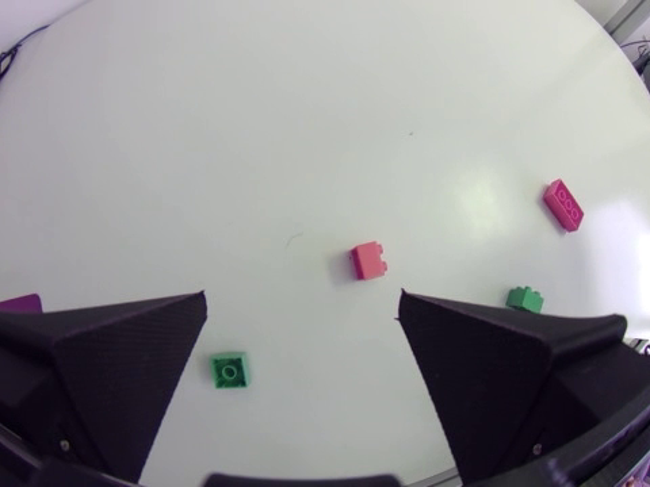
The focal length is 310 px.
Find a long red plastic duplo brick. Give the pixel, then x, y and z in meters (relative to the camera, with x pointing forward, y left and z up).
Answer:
(562, 204), at (0.300, -0.301, 0.040)

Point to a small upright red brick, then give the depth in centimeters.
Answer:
(367, 260), 26.9 centimeters

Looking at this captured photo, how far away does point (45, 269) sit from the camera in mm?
270

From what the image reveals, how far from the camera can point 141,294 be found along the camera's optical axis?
0.278 m

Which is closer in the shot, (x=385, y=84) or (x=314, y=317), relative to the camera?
(x=314, y=317)

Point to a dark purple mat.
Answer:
(27, 303)

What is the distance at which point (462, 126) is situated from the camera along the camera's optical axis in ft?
1.054

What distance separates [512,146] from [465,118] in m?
0.074

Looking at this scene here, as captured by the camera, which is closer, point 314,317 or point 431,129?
point 314,317

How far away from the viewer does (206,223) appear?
11.44 inches

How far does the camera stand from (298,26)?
0.326 metres

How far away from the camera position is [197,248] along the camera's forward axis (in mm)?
287

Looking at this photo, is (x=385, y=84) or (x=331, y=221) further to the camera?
(x=385, y=84)

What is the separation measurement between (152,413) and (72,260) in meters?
0.326

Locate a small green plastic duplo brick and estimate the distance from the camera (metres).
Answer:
[524,298], 0.271 metres

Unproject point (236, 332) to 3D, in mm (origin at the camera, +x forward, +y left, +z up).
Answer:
(281, 84, -87)

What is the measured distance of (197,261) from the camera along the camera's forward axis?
0.938ft

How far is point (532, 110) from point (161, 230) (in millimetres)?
501

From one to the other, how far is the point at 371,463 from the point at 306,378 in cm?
13.1

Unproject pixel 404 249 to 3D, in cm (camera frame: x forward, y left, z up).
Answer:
(30.0, -7.9, -0.7)

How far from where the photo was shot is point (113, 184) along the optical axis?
289 millimetres
